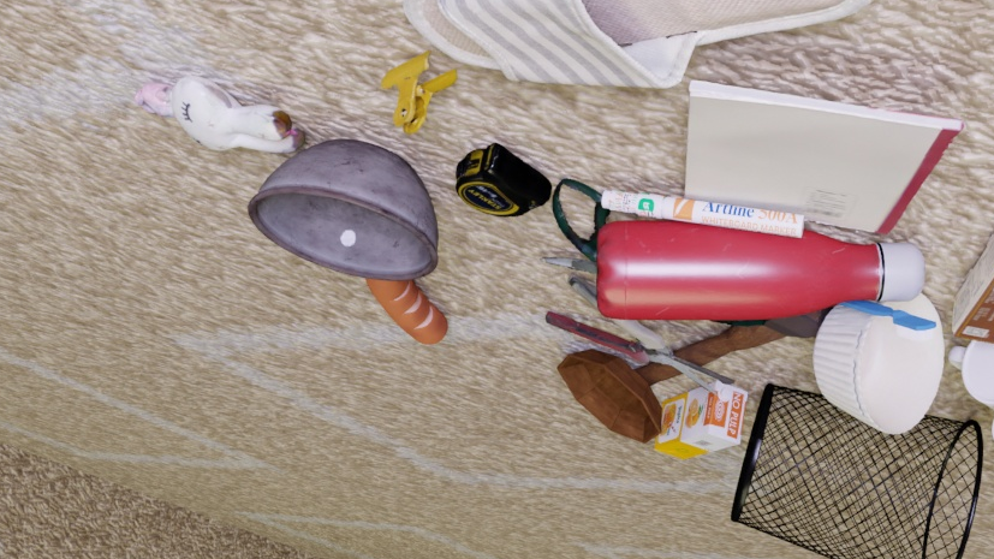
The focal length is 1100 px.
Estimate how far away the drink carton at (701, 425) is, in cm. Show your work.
Edge pixels: (662, 420), (743, 420)
Real span parallel to the image plane ~ 8.8 cm
Span in pixels = 743 - 662 = 81 px
Depth = focal length * real span / span in pixels = 1100 * 8.8 / 81 = 119.5 cm
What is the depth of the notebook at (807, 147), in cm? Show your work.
Edge pixels: (688, 88), (961, 129)
Real span parallel to the image plane ~ 17.6 cm
Span in pixels = sqrt((961 - 688)**2 + (129 - 88)**2) = 276 px
Depth = focal length * real span / span in pixels = 1100 * 17.6 / 276 = 70.1 cm
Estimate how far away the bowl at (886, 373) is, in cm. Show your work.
Edge pixels: (890, 302), (890, 434)
Real span parallel to the image plane ~ 10.7 cm
Span in pixels = 434 - 302 = 132 px
Depth = focal length * real span / span in pixels = 1100 * 10.7 / 132 = 89.2 cm
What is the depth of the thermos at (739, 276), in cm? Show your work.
Edge pixels: (596, 267), (923, 276)
Real span parallel to the image plane ~ 24.0 cm
Span in pixels = sqrt((923 - 596)**2 + (276 - 267)**2) = 327 px
Depth = focal length * real span / span in pixels = 1100 * 24.0 / 327 = 80.7 cm
